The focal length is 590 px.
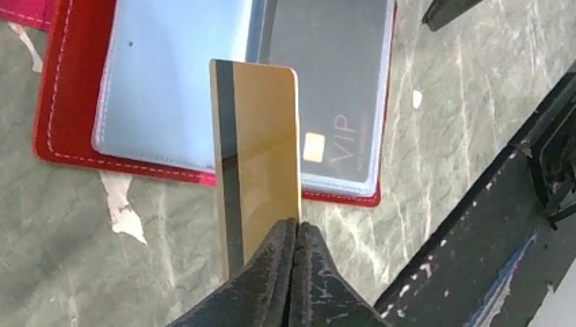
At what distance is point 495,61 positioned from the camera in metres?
0.375

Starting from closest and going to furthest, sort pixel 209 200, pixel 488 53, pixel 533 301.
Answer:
pixel 209 200 < pixel 488 53 < pixel 533 301

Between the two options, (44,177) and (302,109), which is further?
(302,109)

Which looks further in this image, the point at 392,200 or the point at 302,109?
the point at 392,200

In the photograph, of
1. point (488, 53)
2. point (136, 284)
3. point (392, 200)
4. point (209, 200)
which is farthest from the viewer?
point (488, 53)

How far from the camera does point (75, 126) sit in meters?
0.182

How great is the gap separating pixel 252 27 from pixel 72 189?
0.088m

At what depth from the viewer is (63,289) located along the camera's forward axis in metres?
0.190

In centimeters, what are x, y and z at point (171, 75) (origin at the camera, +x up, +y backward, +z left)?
(2.9, -19.5, 3.8)

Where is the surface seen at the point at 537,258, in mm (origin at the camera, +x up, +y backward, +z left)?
(-68, -410, -180)

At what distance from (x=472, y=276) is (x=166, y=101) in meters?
0.242

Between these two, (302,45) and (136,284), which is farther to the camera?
(302,45)

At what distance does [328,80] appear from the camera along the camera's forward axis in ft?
0.765

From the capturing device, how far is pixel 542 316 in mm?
419

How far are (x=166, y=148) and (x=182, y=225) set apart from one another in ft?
0.124

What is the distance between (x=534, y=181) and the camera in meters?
0.410

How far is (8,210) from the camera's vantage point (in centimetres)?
17.9

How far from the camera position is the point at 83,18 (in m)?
0.182

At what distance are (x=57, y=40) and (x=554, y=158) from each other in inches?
14.08

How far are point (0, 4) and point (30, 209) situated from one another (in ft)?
0.200

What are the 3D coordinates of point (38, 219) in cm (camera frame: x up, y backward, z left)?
(-1.7, -18.5, 7.7)

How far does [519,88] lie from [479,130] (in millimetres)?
65

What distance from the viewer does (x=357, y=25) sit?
239 millimetres
